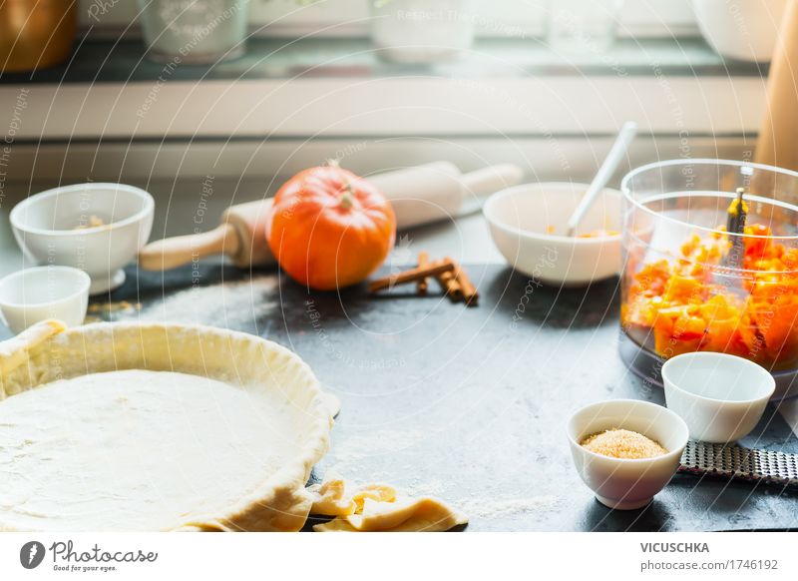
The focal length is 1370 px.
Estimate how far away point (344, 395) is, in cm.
113.7
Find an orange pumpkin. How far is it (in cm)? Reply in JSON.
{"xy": [330, 228], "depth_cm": 127.0}
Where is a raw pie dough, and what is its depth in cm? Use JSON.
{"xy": [378, 509], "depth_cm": 99.9}
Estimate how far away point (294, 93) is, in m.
1.523
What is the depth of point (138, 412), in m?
1.072
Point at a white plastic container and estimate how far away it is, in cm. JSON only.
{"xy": [717, 394], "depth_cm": 109.1}
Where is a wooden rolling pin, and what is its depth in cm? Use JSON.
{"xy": [396, 186], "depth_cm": 142.4}
